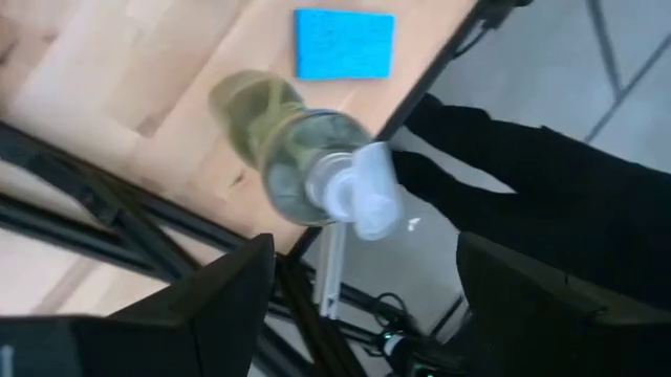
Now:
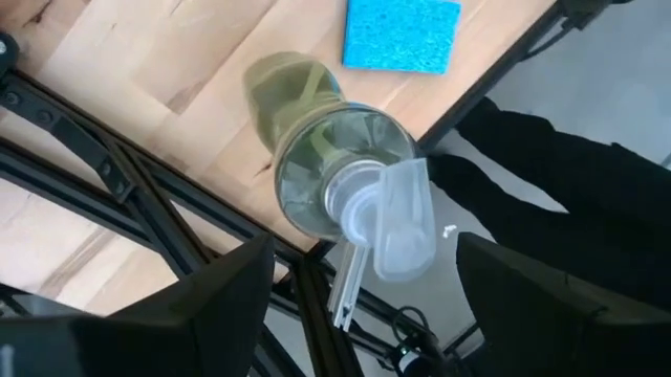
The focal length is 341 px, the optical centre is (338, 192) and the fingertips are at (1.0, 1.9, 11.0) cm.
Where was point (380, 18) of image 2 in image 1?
[327, 34]
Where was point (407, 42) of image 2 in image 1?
[353, 53]
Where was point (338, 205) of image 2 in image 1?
[320, 191]
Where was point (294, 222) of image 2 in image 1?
[284, 214]
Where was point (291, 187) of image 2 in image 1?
[279, 184]
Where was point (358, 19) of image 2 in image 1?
[308, 36]
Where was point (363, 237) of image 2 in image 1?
[344, 213]
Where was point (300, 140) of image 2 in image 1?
[280, 144]
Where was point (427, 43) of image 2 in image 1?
[370, 52]
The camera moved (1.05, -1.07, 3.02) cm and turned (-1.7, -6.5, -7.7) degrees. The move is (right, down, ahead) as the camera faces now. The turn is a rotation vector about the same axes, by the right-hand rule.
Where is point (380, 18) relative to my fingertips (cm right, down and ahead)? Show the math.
Match in image 1: (327, 34)
Lens distortion: small
Without the rotation = (327, 34) rotated by (1.7, 6.5, 7.7) degrees = (388, 23)
Parallax in x = 388 − 380 = 8 px, too small to triangulate
Depth ≈ 29.3 cm
Right of the camera = (x − centre x) × depth ÷ focal length = (380 − 338) × 29.3 ÷ 341 = 3.6 cm
Down from the camera = (y − centre y) × depth ÷ focal length = (18 − 192) × 29.3 ÷ 341 = -15.0 cm
From the fingertips = (right, down, depth) − fingertips = (3.6, -15.0, 29.3) − (1.0, 1.9, 11.0) = (2.6, -16.9, 18.3) cm
If I closed now, would that point be between the fingertips? no
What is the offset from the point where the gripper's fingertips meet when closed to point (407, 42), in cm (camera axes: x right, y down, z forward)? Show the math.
Match in image 1: (353, 53)
Lens distortion: small
Without the rotation = (353, 53) rotated by (1.7, 6.5, 7.7) degrees = (412, 45)
Parallax in x = 412 − 407 = 5 px, too small to triangulate
Depth ≈ 30.9 cm
Right of the camera = (x − centre x) × depth ÷ focal length = (407 − 338) × 30.9 ÷ 341 = 6.3 cm
Down from the camera = (y − centre y) × depth ÷ focal length = (42 − 192) × 30.9 ÷ 341 = -13.6 cm
From the fingertips = (right, down, depth) − fingertips = (6.3, -13.6, 30.9) − (1.0, 1.9, 11.0) = (5.3, -15.5, 19.9) cm
If I closed now, would that point be between the fingertips? no
